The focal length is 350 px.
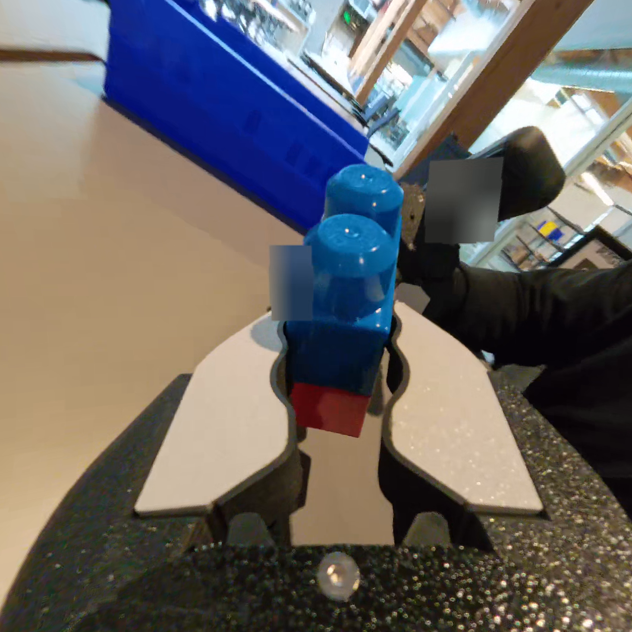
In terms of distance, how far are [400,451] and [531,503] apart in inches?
0.99

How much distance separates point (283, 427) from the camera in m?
0.077

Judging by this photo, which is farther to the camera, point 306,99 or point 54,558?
point 306,99

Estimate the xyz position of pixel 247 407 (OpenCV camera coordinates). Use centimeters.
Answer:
(-1.6, 2.2, 8.3)

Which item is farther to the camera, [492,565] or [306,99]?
[306,99]

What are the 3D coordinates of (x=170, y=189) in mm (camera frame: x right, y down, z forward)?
(-123, -106, 319)

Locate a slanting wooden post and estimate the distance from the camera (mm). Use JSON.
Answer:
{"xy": [505, 42], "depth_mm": 1385}

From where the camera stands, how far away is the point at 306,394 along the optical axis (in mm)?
126

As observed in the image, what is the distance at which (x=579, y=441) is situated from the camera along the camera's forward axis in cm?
33.3

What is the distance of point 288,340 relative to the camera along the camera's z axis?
0.113 metres

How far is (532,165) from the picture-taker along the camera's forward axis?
0.183 metres

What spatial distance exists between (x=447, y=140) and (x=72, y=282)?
4.278ft

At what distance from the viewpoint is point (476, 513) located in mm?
58

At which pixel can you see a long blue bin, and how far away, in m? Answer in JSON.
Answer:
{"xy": [214, 74], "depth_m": 0.346}

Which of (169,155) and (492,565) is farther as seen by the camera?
(169,155)

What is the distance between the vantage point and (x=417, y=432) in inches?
2.91

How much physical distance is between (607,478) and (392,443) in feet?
1.186

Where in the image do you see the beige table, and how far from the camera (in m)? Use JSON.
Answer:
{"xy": [39, 240], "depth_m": 0.201}

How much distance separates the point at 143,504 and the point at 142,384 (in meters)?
0.122

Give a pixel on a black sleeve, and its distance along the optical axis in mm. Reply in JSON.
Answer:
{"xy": [627, 329], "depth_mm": 353}

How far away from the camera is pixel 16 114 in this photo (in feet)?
0.880
